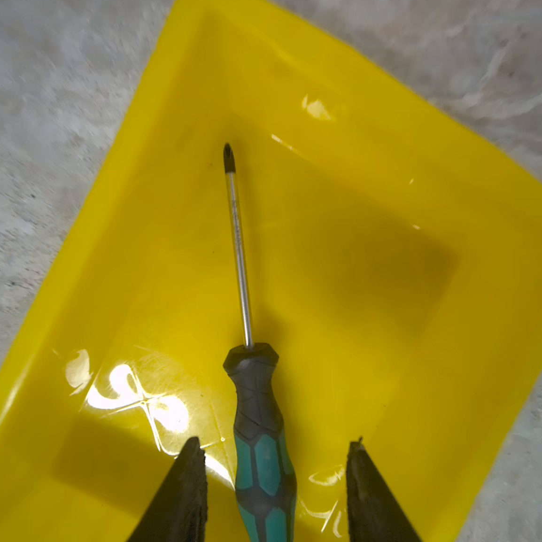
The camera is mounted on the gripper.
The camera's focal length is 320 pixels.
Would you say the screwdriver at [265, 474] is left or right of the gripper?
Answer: Left
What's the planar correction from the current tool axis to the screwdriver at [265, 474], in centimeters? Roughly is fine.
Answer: Left by 1 cm, then down by 6 cm
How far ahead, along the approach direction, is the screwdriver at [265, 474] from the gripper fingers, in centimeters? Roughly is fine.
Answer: 3 cm
